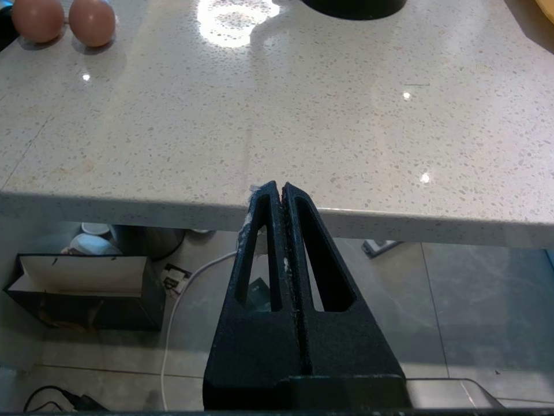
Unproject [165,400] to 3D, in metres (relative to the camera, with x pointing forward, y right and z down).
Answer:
(0.943, -0.290, 0.498)

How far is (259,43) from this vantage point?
1.322 feet

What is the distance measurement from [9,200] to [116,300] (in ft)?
2.233

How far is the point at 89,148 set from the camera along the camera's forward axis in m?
0.304

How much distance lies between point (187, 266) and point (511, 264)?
3.391ft

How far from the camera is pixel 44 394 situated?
92.8cm

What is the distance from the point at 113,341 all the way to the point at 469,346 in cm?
100.5

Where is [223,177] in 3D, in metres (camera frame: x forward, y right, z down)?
(0.297, -0.043, -0.024)

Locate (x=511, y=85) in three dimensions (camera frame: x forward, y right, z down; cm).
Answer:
(39.0, 23.0, -12.0)

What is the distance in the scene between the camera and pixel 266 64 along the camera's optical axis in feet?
1.257

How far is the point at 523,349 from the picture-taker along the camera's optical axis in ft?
3.609

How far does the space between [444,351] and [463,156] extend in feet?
3.028

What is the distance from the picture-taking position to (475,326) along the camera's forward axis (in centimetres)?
112.6

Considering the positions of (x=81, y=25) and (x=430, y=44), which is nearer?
(x=81, y=25)

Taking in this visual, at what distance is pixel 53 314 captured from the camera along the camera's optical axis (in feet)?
3.140

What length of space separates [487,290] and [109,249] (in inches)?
44.31

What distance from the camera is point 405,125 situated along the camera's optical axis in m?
0.346

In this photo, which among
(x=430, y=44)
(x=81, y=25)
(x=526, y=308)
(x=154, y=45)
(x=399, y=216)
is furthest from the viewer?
(x=526, y=308)

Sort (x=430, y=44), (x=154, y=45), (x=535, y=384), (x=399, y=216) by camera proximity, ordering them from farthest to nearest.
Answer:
(x=535, y=384)
(x=430, y=44)
(x=154, y=45)
(x=399, y=216)

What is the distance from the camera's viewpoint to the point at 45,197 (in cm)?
28.1

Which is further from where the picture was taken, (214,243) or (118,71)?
(214,243)

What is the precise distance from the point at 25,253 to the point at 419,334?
1090 millimetres

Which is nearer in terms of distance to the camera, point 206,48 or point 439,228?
point 439,228
